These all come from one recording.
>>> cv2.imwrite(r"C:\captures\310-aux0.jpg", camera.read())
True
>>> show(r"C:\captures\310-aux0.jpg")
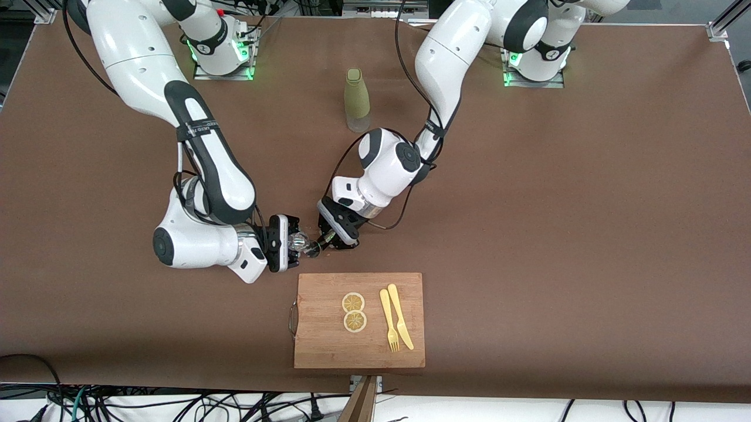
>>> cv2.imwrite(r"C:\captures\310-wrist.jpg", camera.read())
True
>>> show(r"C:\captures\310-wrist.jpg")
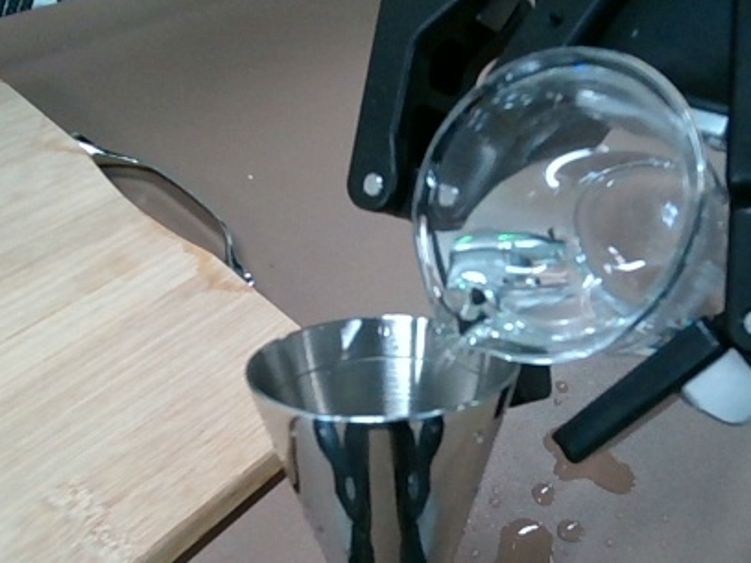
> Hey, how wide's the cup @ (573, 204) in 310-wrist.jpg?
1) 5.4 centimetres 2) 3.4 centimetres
1
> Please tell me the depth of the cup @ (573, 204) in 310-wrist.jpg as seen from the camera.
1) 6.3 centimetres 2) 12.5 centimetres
2
